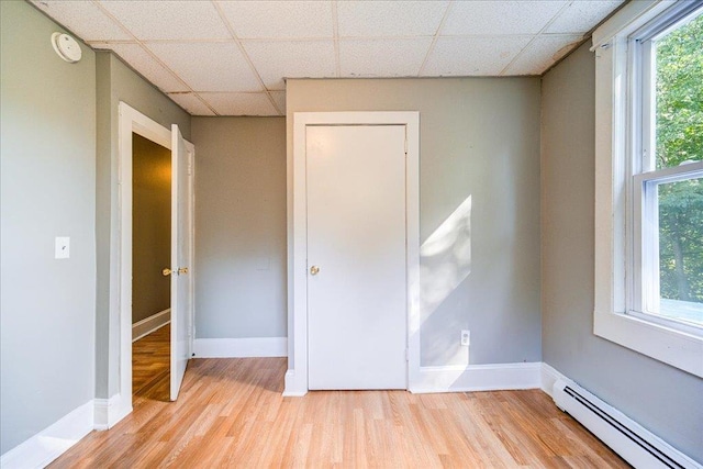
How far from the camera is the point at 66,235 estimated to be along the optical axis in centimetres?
175

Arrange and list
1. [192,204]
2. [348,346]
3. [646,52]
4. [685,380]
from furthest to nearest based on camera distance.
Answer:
[192,204]
[348,346]
[646,52]
[685,380]

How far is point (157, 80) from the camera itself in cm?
230

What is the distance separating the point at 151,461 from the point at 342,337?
1.26m

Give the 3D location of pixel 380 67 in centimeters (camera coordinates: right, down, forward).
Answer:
(20, -115, 215)

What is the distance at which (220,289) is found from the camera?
3049 millimetres

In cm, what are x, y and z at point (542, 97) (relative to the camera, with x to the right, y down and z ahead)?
(142, -103, 234)

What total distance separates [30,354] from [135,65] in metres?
1.81

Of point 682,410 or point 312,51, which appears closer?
point 682,410

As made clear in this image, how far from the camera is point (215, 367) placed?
279 centimetres

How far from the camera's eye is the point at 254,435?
183 centimetres

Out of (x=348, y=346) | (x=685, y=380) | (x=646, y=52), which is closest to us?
(x=685, y=380)

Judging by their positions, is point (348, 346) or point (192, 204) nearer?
point (348, 346)

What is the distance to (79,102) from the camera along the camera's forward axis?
183cm

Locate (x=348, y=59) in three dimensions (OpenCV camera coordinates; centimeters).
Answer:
(-2, -114, 205)

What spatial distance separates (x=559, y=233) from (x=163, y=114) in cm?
311

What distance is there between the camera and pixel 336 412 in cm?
205

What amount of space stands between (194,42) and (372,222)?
1.57 m

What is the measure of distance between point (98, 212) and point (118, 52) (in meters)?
1.00

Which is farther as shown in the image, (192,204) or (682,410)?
(192,204)

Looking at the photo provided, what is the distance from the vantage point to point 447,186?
7.67ft

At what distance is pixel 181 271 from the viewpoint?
2293mm

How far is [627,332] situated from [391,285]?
52.5 inches
